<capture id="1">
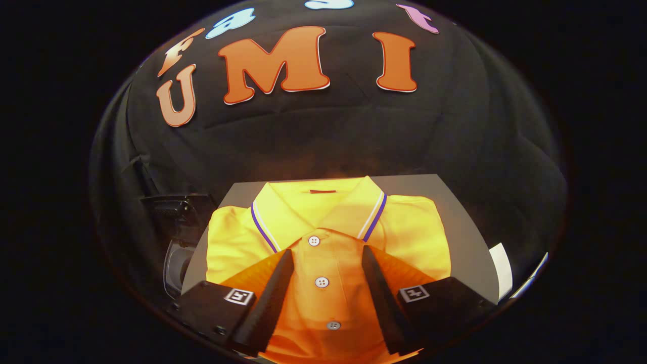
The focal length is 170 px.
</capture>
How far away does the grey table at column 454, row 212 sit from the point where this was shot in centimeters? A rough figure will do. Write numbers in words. Nineteen centimetres
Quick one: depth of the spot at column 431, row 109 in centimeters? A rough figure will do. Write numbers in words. Forty-eight centimetres
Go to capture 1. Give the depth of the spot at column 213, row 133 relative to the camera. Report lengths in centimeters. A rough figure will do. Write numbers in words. Fifty-three centimetres
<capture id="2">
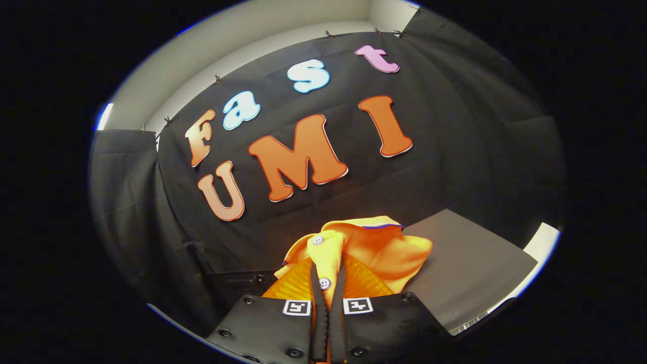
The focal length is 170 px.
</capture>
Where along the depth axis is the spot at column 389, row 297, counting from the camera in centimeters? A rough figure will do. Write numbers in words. Seven centimetres
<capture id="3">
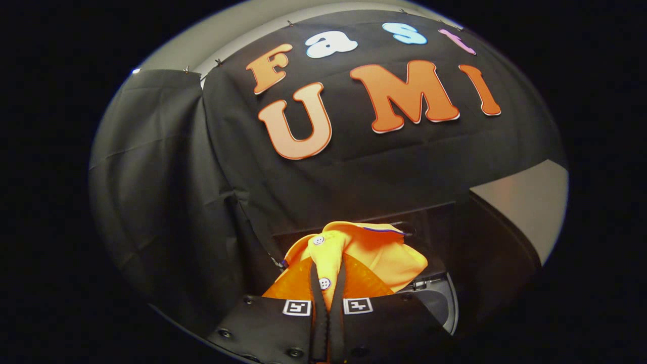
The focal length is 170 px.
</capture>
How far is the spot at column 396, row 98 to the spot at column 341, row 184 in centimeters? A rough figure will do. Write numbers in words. Forty-six centimetres
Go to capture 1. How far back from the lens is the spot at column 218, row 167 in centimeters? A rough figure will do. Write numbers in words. Sixty-six centimetres
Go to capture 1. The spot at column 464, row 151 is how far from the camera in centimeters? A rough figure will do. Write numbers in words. Fifty-nine centimetres
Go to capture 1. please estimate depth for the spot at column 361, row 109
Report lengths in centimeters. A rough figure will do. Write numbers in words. Fifty-one centimetres
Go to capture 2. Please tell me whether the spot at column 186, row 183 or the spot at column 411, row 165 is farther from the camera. The spot at column 186, row 183
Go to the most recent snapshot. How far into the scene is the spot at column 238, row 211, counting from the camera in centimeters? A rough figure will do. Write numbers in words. Seventy-six centimetres
